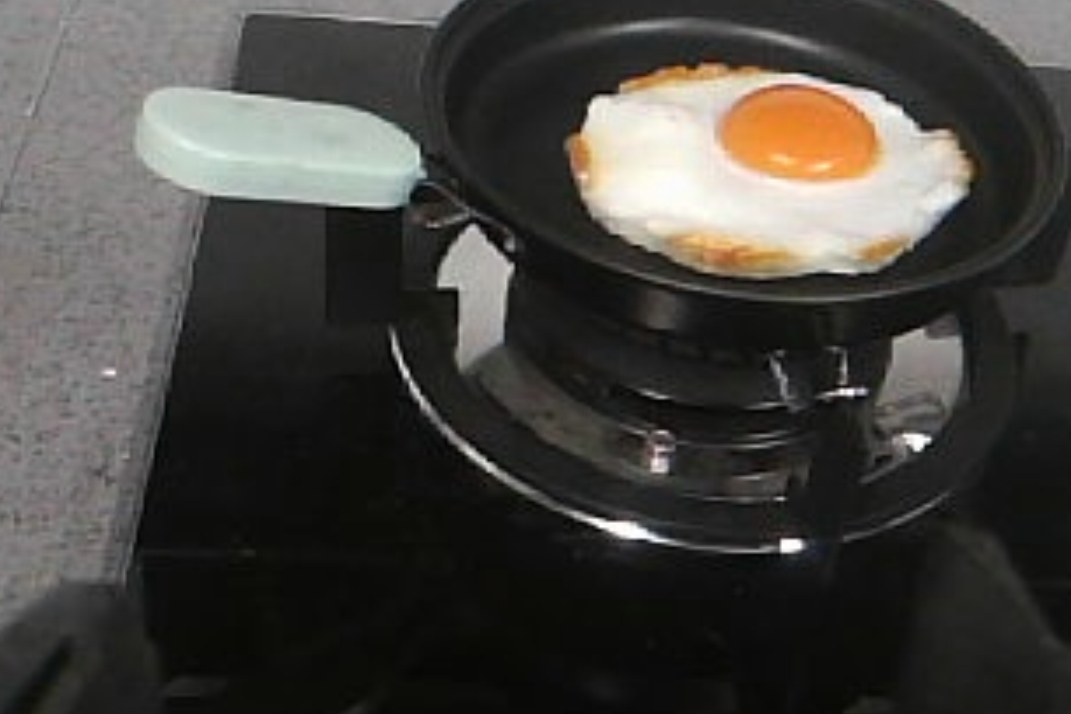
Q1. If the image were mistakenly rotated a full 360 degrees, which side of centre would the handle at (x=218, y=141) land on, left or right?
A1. Left.

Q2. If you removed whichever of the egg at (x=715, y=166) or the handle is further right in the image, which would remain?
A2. The handle.

